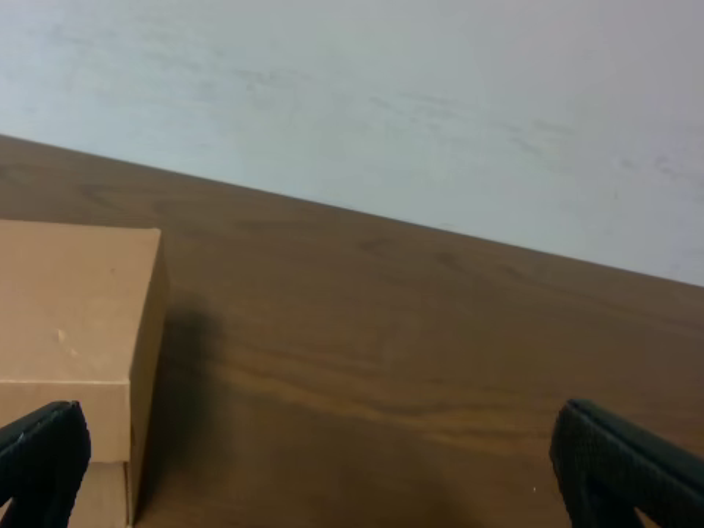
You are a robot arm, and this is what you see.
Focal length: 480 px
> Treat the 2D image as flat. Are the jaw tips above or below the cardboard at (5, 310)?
below
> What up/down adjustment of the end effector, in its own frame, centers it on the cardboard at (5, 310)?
down by 34mm
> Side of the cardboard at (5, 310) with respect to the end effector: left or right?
left
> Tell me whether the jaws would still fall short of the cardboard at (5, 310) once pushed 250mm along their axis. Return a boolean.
false
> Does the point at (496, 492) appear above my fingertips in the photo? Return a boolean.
false
